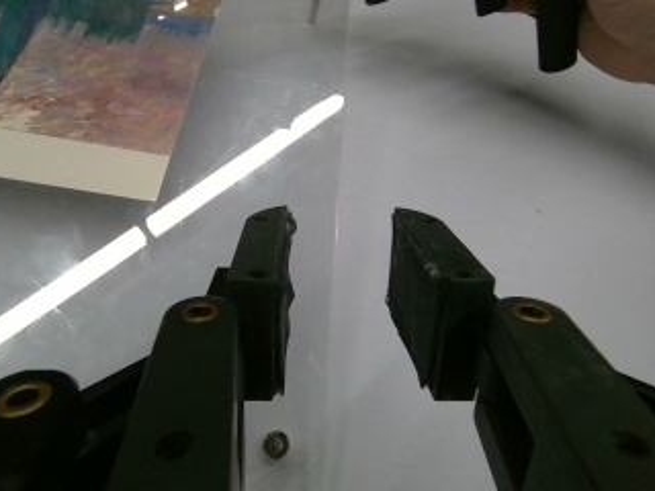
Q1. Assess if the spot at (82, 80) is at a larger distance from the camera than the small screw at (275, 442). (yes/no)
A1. yes

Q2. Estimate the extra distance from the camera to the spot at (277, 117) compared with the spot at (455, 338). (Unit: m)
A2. My estimate is 0.170m.

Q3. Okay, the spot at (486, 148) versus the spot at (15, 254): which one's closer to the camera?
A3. Pretty sure it's the spot at (15, 254).

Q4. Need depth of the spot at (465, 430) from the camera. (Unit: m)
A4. 0.155m.

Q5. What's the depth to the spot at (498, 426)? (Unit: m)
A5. It's roughly 0.075m from the lens.

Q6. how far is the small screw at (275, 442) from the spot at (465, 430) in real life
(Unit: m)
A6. Approximately 0.066m.

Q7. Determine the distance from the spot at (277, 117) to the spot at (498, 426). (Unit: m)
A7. 0.213m or so.

